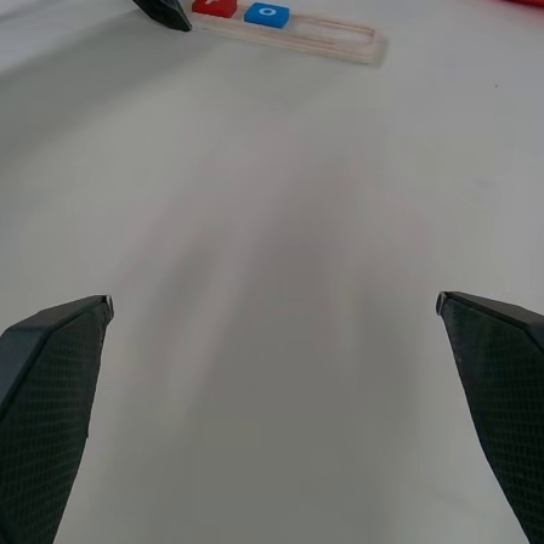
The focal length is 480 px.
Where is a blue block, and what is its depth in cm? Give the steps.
Location: (273, 16)
Opposite edges: (246, 11), (289, 18)
Size in pixels = √((289 − 246)² + (18 − 11)²) = 44 px
Real size ≈ 3.5 cm
Depth = focal length × real size / size in pixels = 480 × 3.5 / 44 = 38.2 cm
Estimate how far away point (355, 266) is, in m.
0.213
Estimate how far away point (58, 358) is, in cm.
7.5
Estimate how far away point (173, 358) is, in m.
0.179
